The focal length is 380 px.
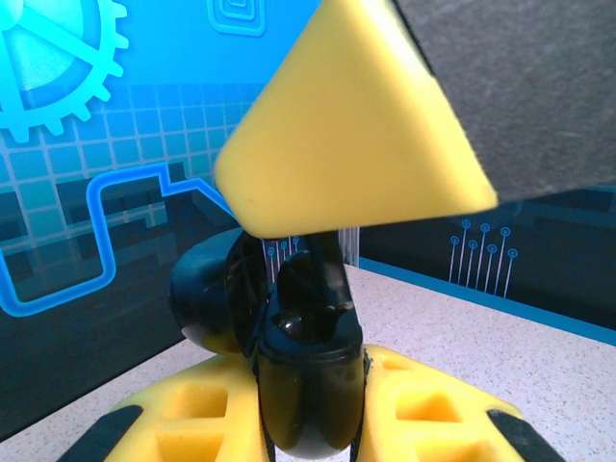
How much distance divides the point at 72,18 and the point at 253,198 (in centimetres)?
51.4

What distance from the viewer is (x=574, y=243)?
24.92 inches

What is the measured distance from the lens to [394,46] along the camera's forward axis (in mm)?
43

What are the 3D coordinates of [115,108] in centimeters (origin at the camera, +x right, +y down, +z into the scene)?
(-25.0, -15.9, 48.4)

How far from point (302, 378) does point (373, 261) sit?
88.1 cm

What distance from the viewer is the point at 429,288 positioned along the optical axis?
0.789m

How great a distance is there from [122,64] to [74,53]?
0.056 metres

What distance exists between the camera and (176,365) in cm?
57.1

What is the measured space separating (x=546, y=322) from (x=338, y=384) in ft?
2.411

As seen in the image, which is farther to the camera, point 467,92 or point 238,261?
point 238,261

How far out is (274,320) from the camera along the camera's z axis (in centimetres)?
7.1

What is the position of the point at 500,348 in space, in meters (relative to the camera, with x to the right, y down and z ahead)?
(0.300, 0.185, 0.581)

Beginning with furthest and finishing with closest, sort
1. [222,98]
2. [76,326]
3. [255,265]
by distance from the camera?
[222,98] → [76,326] → [255,265]

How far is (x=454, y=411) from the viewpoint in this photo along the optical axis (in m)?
0.063

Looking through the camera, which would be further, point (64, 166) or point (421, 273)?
point (421, 273)

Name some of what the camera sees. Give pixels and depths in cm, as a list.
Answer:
- black charging case [308, 395]: 6.3 cm

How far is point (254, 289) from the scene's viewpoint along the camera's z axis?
0.275 ft

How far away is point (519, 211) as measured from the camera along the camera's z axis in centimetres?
67.7
